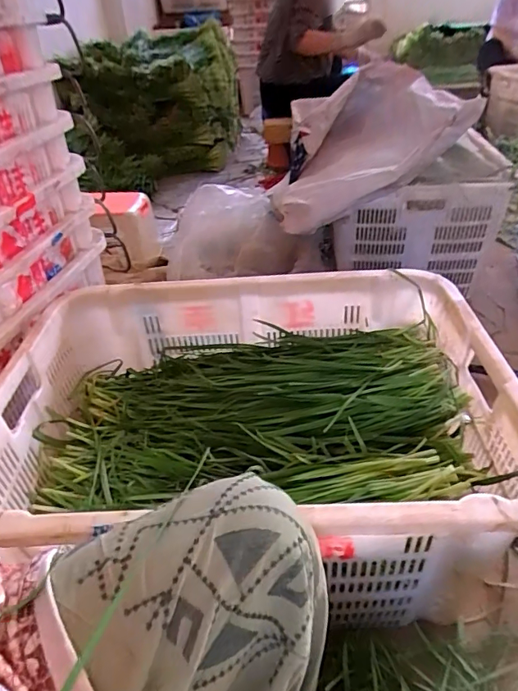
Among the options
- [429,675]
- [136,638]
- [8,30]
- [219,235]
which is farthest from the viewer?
[219,235]

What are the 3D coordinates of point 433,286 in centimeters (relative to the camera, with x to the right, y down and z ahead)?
(29.9, -10.1, 79.3)

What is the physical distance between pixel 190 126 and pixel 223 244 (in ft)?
4.955

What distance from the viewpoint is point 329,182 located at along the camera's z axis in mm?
1154

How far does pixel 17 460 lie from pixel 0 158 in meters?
0.467

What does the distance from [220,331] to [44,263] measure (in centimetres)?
34.0

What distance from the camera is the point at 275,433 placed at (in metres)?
0.685

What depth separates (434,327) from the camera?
80.3 centimetres

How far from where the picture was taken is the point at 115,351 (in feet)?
2.802

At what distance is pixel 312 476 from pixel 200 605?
0.340m

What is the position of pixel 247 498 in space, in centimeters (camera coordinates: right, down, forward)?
(-0.9, 11.4, 34.5)

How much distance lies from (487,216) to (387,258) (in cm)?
27.3

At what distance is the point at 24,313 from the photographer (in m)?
0.778

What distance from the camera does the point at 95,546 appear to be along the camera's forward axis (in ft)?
1.117

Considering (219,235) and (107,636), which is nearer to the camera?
(107,636)

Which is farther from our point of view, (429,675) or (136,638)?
(429,675)

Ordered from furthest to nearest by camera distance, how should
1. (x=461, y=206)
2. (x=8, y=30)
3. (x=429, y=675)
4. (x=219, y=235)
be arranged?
(x=219, y=235) → (x=461, y=206) → (x=8, y=30) → (x=429, y=675)

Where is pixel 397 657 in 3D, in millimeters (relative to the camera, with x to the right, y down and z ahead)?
(194, 438, 648)

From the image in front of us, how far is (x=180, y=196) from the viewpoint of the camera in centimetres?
222.6

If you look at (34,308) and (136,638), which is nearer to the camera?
(136,638)

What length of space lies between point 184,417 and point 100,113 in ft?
7.273

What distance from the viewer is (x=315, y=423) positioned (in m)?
0.685

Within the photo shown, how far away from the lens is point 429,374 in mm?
696
